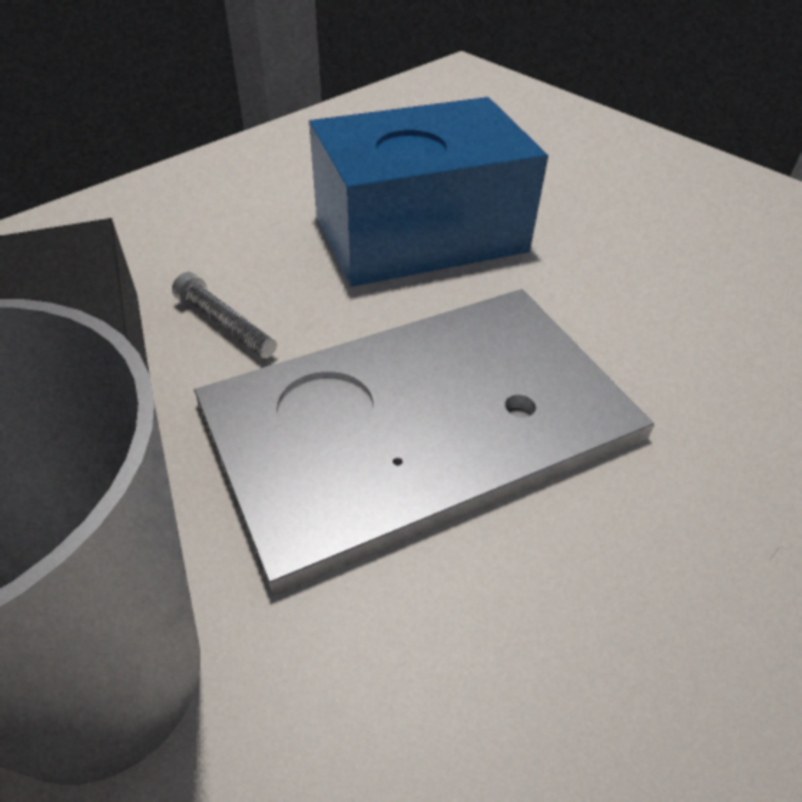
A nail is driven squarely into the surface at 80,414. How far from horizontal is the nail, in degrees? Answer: 7
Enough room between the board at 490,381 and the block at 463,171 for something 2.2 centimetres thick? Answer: Yes.
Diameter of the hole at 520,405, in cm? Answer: 1.3
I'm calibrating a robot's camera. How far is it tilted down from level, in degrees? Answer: 47
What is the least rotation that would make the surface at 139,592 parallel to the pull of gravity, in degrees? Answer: 6
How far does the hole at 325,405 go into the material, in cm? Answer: 0.4
